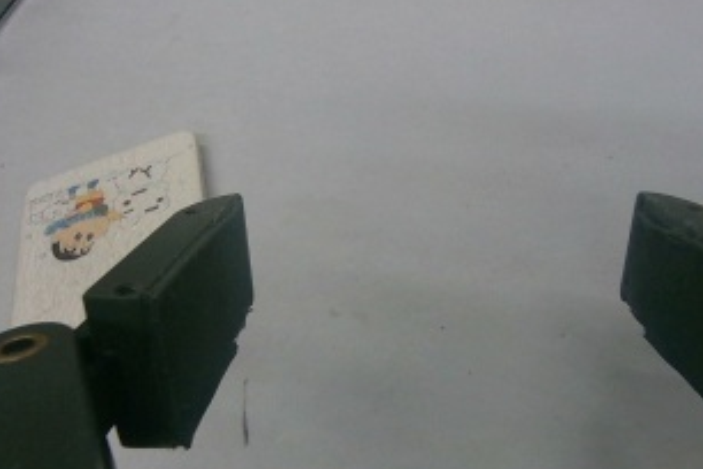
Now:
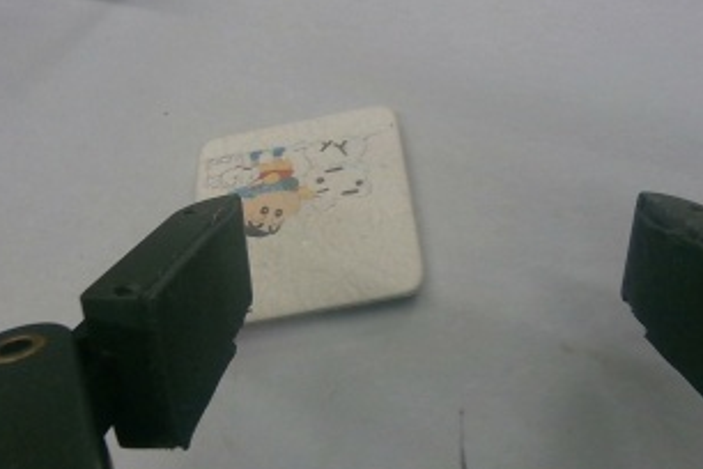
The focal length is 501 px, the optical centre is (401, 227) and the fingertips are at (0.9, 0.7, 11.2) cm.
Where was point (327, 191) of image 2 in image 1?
[132, 212]
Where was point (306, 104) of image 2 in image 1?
[124, 139]
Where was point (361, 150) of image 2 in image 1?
[163, 171]
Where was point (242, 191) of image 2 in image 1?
[61, 223]
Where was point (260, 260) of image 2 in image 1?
[74, 279]
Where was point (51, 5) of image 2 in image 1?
out of view
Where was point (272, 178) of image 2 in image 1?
[86, 207]
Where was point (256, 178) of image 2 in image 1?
[72, 209]
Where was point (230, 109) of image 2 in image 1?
[58, 153]
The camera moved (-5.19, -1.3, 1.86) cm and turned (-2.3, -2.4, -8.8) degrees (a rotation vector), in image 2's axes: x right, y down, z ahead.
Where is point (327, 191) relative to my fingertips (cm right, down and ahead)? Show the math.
Match in image 1: (132, 212)
Lens distortion: small
Without the rotation = (132, 212) rotated by (2.3, 2.4, 8.8) degrees = (164, 154)
Parallax in x = 164 - 327 = -163 px
Pixels from centre = 164 - 401 = -237 px
Depth = (focal length * move right - pixels from centre * move ahead) / parallax = (501 * (-5.19) - (-237) * 1.86) / (-163) = (-2600.19 - (-440.82)) / (-163) = -2159.37 / (-163) = 13.2 cm
Right of the camera = (x - centre x) * depth / focal length = (327 - 401) * 13.2 / 501 = -1.9 cm
Down from the camera = (y - centre y) * depth / focal length = (191 - 227) * 13.2 / 501 = -0.9 cm
From the fingertips = (right, down, depth) - fingertips = (-1.9, -0.9, 13.2) - (0.9, 0.7, 11.2) = (-2.8, -1.6, 2.0) cm
Between the fingers? no
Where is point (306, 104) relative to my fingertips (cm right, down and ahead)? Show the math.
Match in image 1: (124, 139)
Lens distortion: small
Without the rotation = (124, 139) rotated by (2.3, 2.4, 8.8) degrees = (166, 81)
Parallax in x = 166 - 306 = -140 px
Pixels from centre = 166 - 401 = -235 px
Depth = (focal length * move right - pixels from centre * move ahead) / parallax = (501 * (-5.19) - (-235) * 1.86) / (-140) = (-2600.19 - (-437.1)) / (-140) = -2163.09 / (-140) = 15.5 cm
Right of the camera = (x - centre x) * depth / focal length = (306 - 401) * 15.5 / 501 = -2.9 cm
Down from the camera = (y - centre y) * depth / focal length = (104 - 227) * 15.5 / 501 = -3.8 cm
From the fingertips = (right, down, depth) - fingertips = (-2.9, -3.8, 15.5) - (0.9, 0.7, 11.2) = (-3.8, -4.5, 4.3) cm
Between the fingers? no
